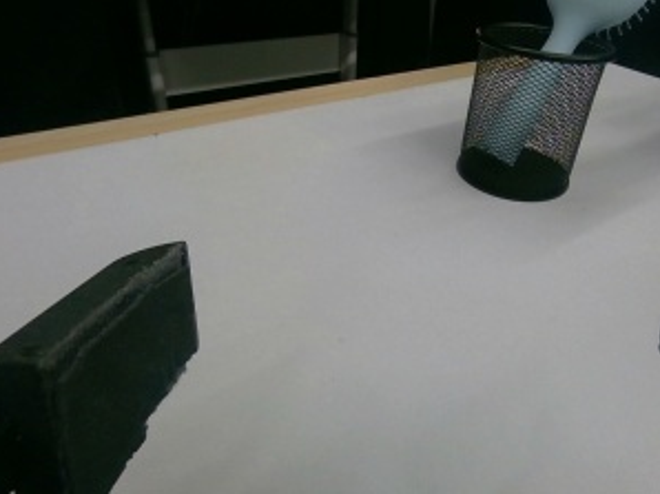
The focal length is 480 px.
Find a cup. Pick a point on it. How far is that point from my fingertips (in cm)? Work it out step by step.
Where the fingertips would meet: pixel (426, 259), depth ≈ 11.4 cm
Cup: pixel (532, 89), depth ≈ 28.9 cm
Ahead = object depth − fingertip depth = 28.9 − 11.4 = 17.5 cm
Right of the fingertips ≈ 7.9 cm
Down from the fingertips ≈ -9.1 cm
Total distance = √(ahead² + right² + down²) = √(17.5² + 7.9² + (-9.1)²) = 21.2 cm
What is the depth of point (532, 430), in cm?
19.0
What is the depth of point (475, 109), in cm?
32.8
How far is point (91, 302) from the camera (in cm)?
6.3
